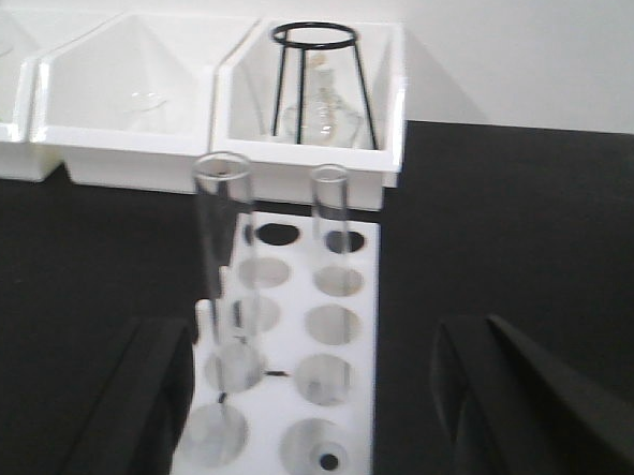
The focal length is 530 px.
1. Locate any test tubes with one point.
(223, 252)
